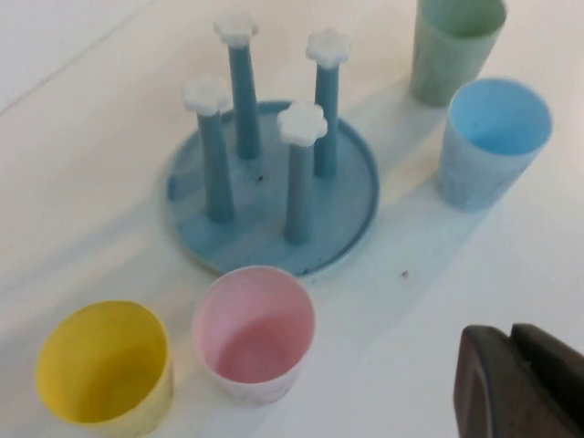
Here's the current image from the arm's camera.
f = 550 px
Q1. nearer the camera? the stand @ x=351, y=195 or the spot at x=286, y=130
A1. the spot at x=286, y=130

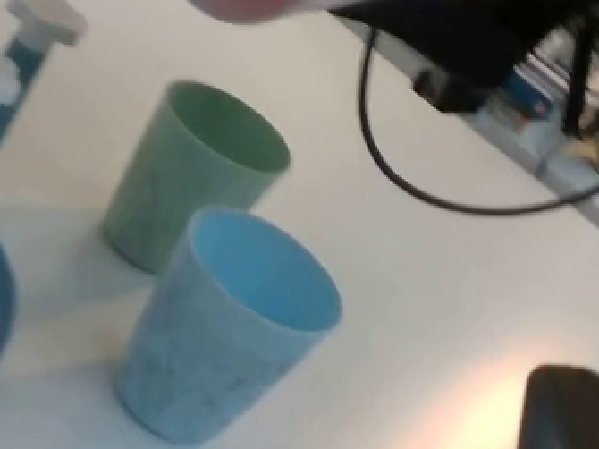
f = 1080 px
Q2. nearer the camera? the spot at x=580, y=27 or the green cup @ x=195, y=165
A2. the spot at x=580, y=27

